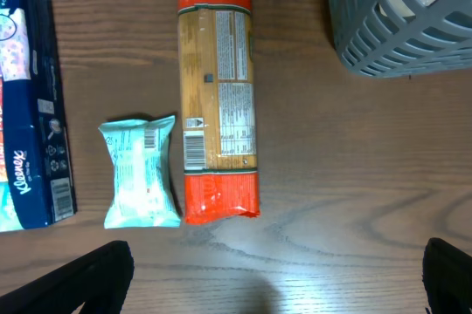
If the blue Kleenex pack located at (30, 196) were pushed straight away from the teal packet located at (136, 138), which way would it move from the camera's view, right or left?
left
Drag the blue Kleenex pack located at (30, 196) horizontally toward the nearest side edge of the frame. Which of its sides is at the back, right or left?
right
